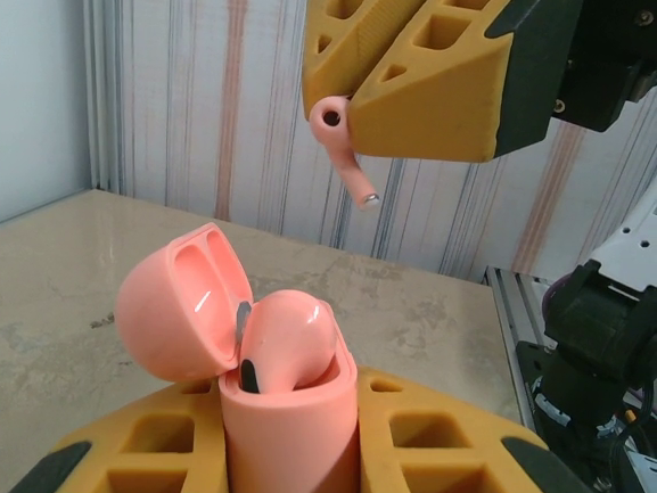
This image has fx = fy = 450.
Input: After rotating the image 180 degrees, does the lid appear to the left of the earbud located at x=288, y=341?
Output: no
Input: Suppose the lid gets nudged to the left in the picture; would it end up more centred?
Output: no
